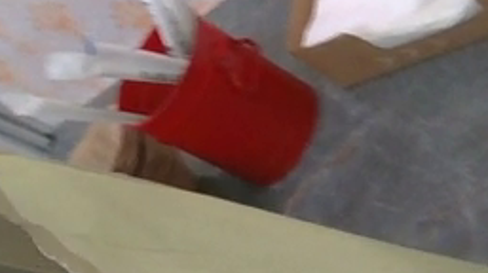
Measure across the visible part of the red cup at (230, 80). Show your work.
True span: about 9.0 cm
Endpoints: (195, 155), (249, 40)
Span in the image = sqrt((249 - 195)^2 + (155 - 40)^2) = 127 px
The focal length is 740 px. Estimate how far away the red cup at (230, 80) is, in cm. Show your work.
Distance from the camera = focal length * true span / span in the image = 740 * 9.0 / 127 = 52.4 cm
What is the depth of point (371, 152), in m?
0.500
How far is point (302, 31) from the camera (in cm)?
52.5
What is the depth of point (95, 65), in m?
0.413
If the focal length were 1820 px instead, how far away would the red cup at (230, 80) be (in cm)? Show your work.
Distance from the camera = focal length * true span / span in the image = 1820 * 9.0 / 127 = 129.0 cm
